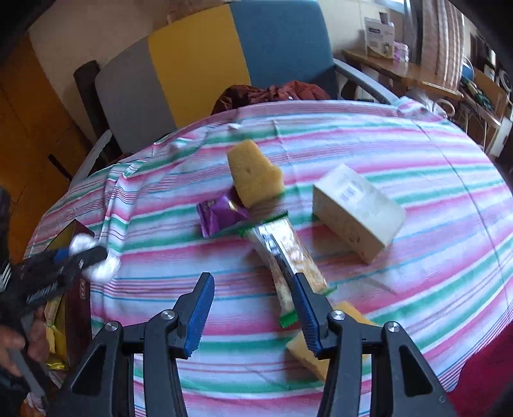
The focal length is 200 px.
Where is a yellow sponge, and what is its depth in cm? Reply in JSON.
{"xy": [259, 181], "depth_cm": 21.6}
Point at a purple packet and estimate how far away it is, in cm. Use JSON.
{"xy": [220, 213], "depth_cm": 22.3}
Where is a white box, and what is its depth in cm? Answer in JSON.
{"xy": [348, 203], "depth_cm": 17.1}
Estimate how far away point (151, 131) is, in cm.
79.0
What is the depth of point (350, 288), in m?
0.174
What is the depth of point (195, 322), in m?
0.073
